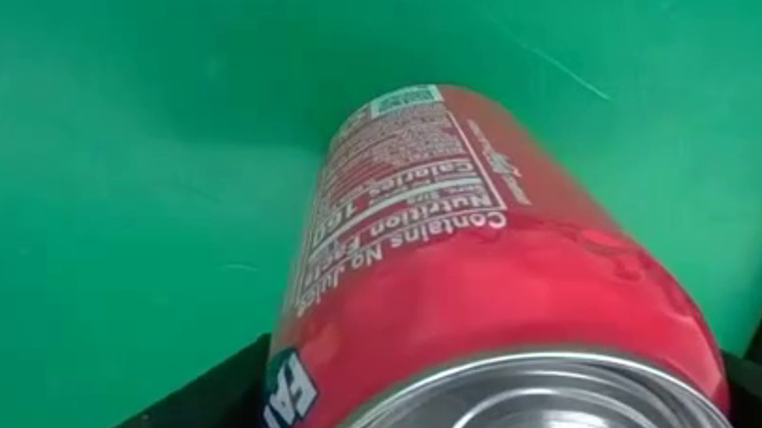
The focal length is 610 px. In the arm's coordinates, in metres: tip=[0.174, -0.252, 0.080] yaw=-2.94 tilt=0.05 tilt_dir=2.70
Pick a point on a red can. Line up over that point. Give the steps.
Red can: pixel (505, 370)
Spot straight below the gripper: (491, 366)
Offset right in the picture ≈ -0.004 m
Offset up in the picture ≈ 0.023 m
Picture right, in the arm's axes = (cos(yaw), sin(yaw)) = (cos(-2.94), sin(-2.94)) = (-0.980, -0.200)
Picture up, in the arm's axes = (-sin(yaw), cos(yaw)) = (0.200, -0.980)
Move = offset right · picture right + offset up · picture up = -0.004 · (-0.980, -0.200) + 0.023 · (0.200, -0.980) = (0.009, -0.022) m
New position = tip + move = (0.174, -0.252) + (0.009, -0.022) = (0.183, -0.274) m
Distance to move = √(0.009² + (-0.022)²) = 0.024 m
Already lined up (within 0.02 m)? 0.024 ≥ 0.02, so no
